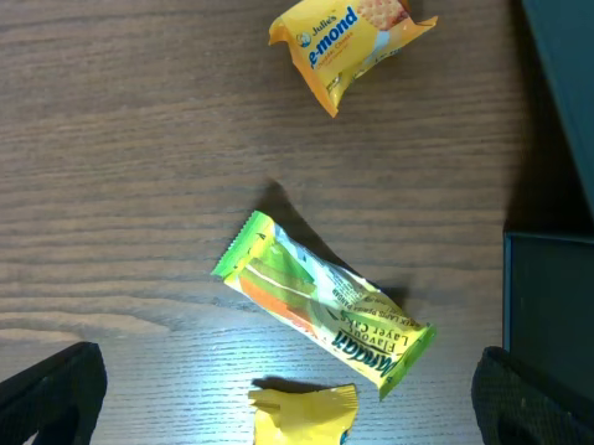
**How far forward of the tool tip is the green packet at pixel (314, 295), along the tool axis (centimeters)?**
Approx. 11.2 cm.

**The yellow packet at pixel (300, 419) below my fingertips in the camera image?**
Yes.

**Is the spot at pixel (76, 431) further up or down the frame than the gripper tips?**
The spot at pixel (76, 431) is further down in the frame.

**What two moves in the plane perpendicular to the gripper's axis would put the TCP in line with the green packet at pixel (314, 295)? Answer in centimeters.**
The alignment correction needed for the green packet at pixel (314, 295) in the tool frame is 1.6 cm right and 6.2 cm down.

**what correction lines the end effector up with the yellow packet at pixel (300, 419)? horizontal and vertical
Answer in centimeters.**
Shift it 0.9 cm right and 12.7 cm down.

